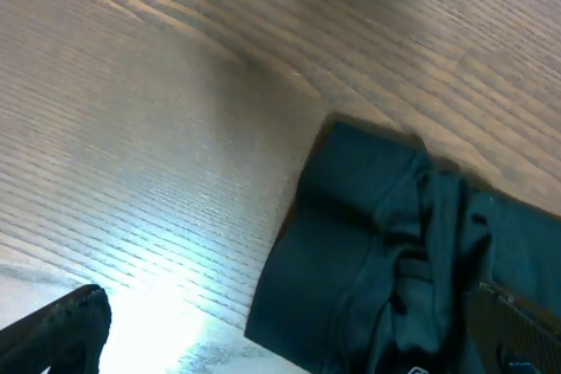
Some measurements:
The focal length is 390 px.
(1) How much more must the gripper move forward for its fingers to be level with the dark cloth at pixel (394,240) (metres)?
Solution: Only counting the approach direction, the dark cloth at pixel (394,240) is forward of the fingertip plane by 0.161 metres.
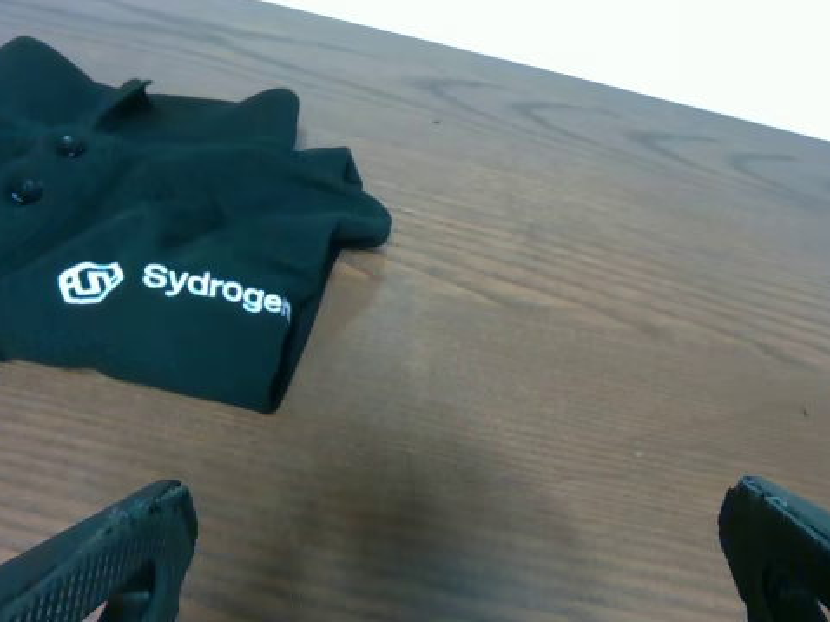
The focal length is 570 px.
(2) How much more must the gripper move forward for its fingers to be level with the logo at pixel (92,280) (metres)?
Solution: Only counting the approach direction, the logo at pixel (92,280) is forward of the fingertip plane by 0.132 metres.
